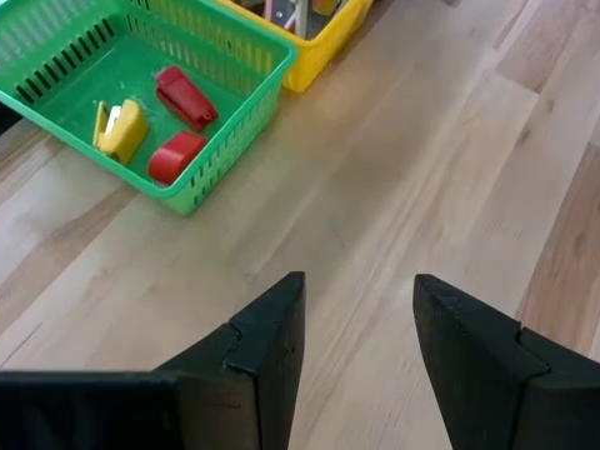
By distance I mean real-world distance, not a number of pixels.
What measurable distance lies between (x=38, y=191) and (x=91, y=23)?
115 mm

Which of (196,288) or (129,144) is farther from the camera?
(129,144)

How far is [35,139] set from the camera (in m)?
0.261

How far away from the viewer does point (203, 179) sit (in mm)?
217

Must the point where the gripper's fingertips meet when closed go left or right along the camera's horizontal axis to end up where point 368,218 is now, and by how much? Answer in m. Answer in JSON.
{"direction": "right", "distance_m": 0.025}

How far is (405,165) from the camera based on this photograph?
0.261 metres

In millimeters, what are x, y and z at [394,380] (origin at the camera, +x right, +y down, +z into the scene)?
(49, 81, 206)

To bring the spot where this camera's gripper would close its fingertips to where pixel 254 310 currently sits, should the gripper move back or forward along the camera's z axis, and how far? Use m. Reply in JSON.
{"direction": "back", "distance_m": 0.027}

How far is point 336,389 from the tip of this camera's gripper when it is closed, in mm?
115

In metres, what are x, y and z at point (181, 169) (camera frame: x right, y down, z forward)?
(-0.065, -0.031, 0.229)

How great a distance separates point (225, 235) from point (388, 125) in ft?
0.433

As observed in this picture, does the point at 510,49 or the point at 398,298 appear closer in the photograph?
the point at 398,298

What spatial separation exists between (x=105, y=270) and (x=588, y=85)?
35.8 centimetres

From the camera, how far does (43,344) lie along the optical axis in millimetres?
211

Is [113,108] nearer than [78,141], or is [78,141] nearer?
[78,141]

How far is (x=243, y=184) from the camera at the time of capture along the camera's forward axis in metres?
0.252

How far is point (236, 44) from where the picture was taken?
0.242 metres

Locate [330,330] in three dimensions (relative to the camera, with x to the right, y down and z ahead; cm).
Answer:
(1.7, 5.7, 21.7)

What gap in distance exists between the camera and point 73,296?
22.1 centimetres

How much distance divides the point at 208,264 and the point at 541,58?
295 millimetres

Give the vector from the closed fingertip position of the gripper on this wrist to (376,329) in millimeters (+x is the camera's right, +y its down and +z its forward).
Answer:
(25, 37, 109)

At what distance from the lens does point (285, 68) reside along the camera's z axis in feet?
0.713

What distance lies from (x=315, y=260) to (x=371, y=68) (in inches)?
6.10

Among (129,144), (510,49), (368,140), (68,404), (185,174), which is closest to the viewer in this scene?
(68,404)

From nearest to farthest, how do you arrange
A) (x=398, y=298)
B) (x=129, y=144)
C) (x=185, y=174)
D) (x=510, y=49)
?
(x=185, y=174) → (x=398, y=298) → (x=129, y=144) → (x=510, y=49)

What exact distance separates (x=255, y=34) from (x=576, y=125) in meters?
0.232

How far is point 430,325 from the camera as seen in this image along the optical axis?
0.090 meters
